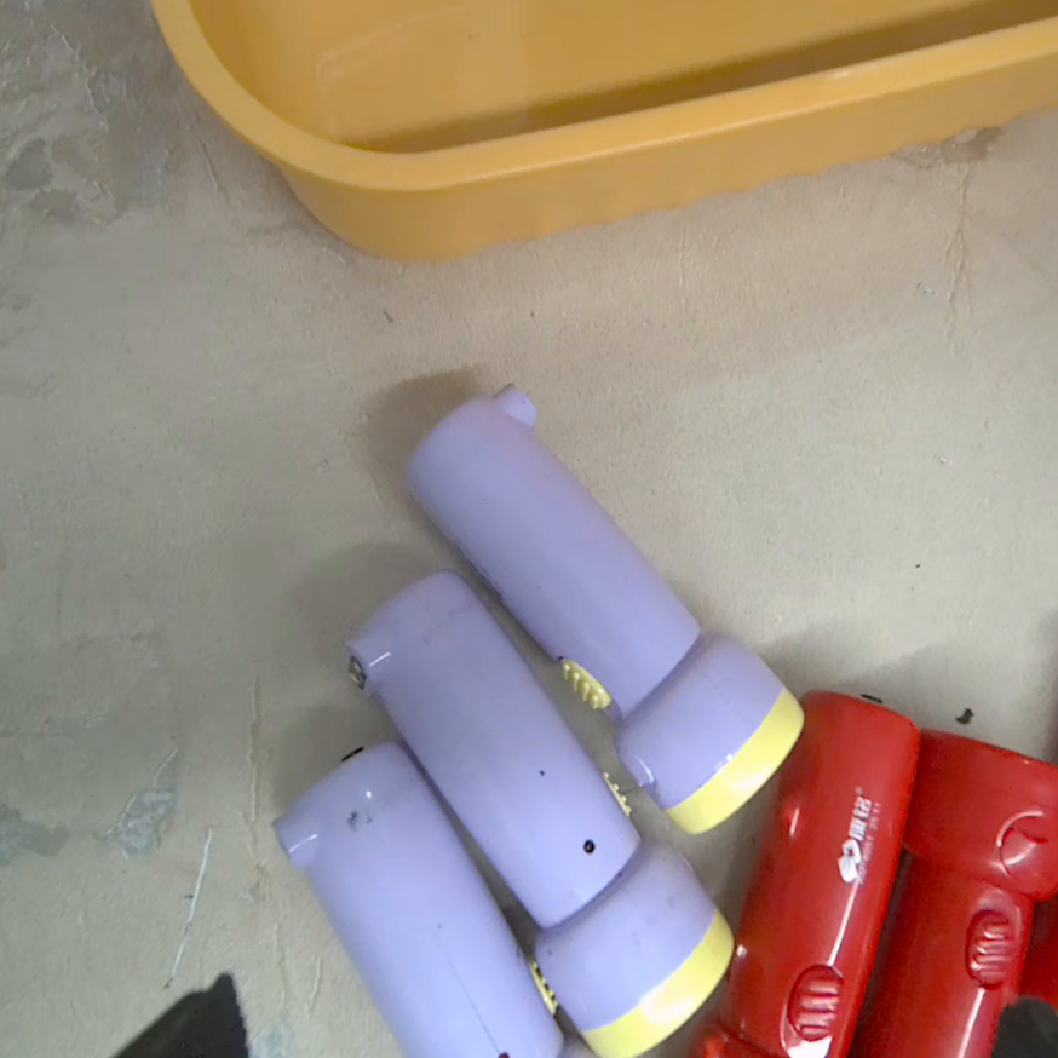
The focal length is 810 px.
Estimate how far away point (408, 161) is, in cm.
17.3
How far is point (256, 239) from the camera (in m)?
0.240
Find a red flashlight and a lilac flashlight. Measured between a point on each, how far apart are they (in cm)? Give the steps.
Red flashlight: at (994, 805), depth ≈ 20.9 cm
Lilac flashlight: at (703, 709), depth ≈ 20.3 cm
Gap in the image plane ≈ 8.0 cm
Depth gap = 20.9 - 20.3 = 0.6 cm
Total distance = √(gap in the image plane² + depth gap²) = √(8.0² + 0.6²) = 8.0 cm
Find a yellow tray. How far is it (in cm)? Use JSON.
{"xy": [502, 58], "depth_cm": 25.1}
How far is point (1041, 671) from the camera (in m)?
0.256
